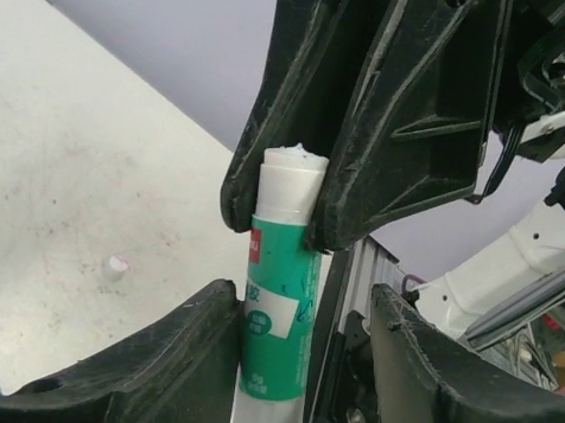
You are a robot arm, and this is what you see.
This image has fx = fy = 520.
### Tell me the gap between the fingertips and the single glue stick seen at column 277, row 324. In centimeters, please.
2.1

